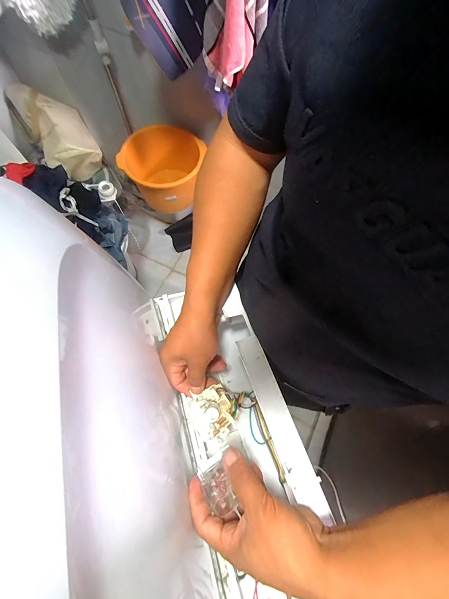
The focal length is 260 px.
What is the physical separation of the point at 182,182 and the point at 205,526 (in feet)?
3.426

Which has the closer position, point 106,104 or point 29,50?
point 29,50

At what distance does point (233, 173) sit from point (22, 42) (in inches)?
31.43

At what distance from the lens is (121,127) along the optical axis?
1.106 m

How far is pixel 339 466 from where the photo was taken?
41.65 inches

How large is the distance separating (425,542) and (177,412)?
0.302 metres

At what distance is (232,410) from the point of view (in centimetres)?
36.6

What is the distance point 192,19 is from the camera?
621 mm

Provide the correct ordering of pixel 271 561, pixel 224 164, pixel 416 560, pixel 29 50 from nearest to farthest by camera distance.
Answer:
pixel 416 560 < pixel 271 561 < pixel 224 164 < pixel 29 50

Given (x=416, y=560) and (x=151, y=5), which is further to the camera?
(x=151, y=5)

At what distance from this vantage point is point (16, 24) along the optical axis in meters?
0.607

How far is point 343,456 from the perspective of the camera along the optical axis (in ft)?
3.561

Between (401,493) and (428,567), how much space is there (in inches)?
39.32

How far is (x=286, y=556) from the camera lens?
216 mm

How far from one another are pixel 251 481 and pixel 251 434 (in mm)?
145

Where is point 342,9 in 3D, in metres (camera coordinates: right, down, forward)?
(0.091, -0.223, 0.201)

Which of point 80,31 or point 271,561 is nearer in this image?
point 271,561

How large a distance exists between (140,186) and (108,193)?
0.131m

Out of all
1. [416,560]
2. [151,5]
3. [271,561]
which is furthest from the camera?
[151,5]

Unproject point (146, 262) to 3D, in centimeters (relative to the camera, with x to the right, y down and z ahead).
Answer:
(-40.0, -19.0, 134.2)

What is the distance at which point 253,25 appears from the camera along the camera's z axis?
0.575m

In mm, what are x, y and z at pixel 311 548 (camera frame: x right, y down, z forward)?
(72, 206, 217)

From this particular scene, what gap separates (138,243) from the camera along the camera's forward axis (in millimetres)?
1324
